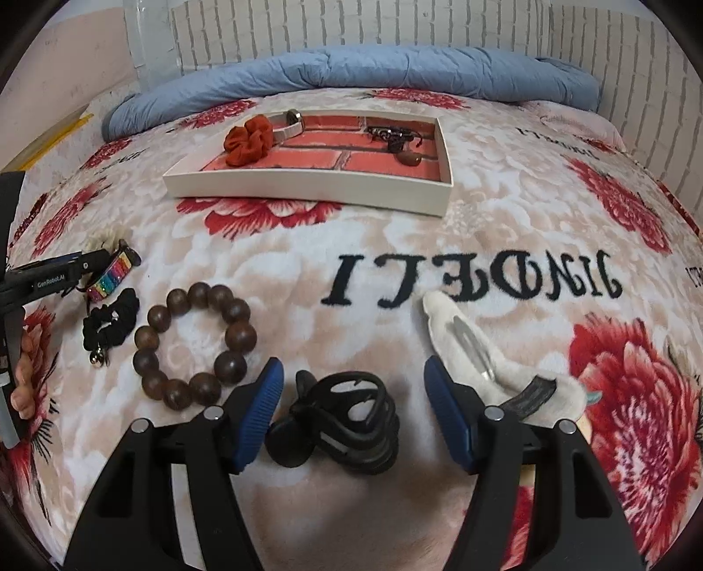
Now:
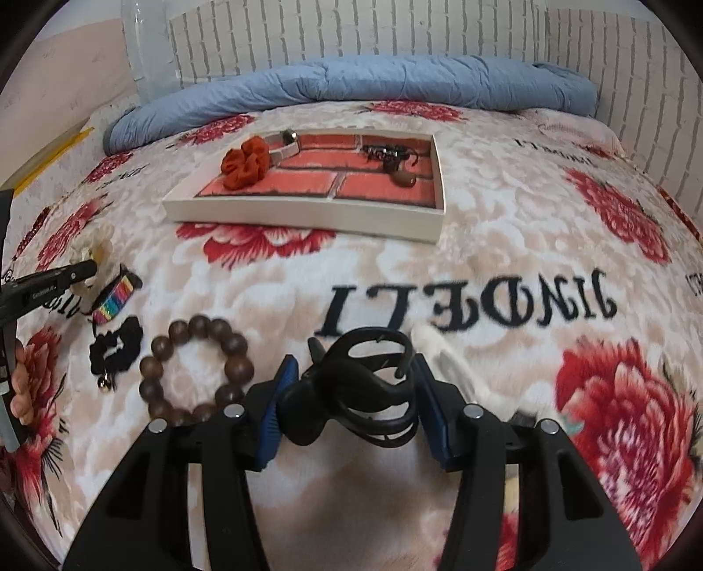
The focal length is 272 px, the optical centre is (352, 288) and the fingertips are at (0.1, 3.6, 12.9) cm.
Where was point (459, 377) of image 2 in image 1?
[474, 343]
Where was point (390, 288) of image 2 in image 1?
[399, 258]
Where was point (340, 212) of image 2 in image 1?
[347, 183]
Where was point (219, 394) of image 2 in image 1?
[219, 363]
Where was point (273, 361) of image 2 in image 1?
[277, 328]
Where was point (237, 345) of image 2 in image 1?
[239, 312]
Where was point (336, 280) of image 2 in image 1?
[343, 250]
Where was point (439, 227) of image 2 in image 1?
[446, 201]
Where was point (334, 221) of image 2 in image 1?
[340, 193]
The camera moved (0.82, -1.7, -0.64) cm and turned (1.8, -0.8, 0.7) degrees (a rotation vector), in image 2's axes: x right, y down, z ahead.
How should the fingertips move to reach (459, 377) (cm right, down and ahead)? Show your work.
Same point in image 1: (474, 343)
Lens distortion: too large to triangulate
Estimated depth ≈ 13.9 cm
Right of the camera ≈ 6.0 cm
Down from the camera ≈ 5.0 cm
Offset = (right, down, depth) - fingertips = (6.0, 5.0, 13.9) - (0.1, 3.6, 12.9) = (5.9, 1.4, 1.0) cm
Is that point where the fingertips would close? no
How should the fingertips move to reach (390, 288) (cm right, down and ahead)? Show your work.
Same point in image 1: (399, 258)
Lens distortion: small
Without the rotation = (399, 258) rotated by (-1.8, 0.8, -0.7) degrees = (402, 266)
Disparity in y = 266 - 288 = -22 px
Pixels from centre = 266 - 288 = -22 px
Depth = (focal length · move down - pixels from centre · move ahead) / disparity = (272 · (-1.7) - (-22) · (-0.64)) / (-22) = (-462.4 - 14.08) / (-22) = -476.48 / (-22) = 21.7 cm
Right of the camera = (x - centre x) · depth / focal length = (390 - 352) · 21.7 / 272 = 3.0 cm
Down from the camera = (y - centre y) · depth / focal length = (288 - 288) · 21.7 / 272 = 0.0 cm
Offset = (right, down, depth) - fingertips = (3.0, 0.0, 21.7) - (0.1, 3.6, 12.9) = (2.9, -3.6, 8.8) cm
Is that point where the fingertips would close? no
